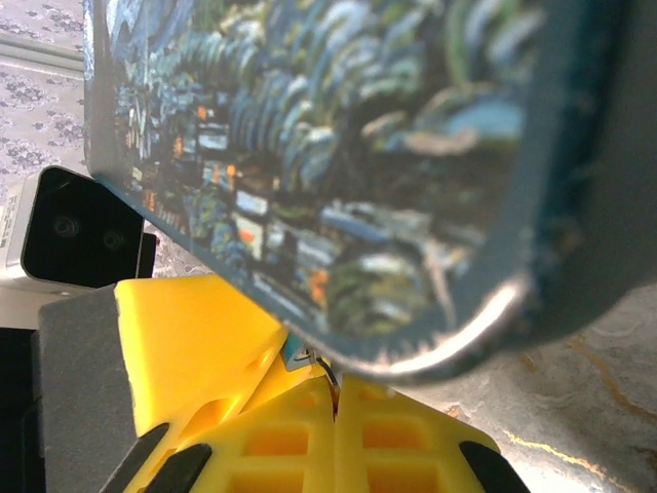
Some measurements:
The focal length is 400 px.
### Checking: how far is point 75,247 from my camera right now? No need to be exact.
~14 cm.

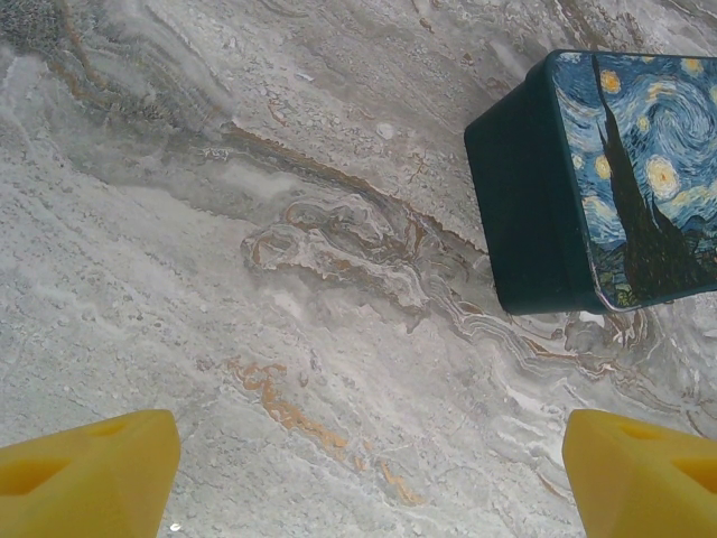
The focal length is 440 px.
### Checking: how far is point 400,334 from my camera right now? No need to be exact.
~24 cm.

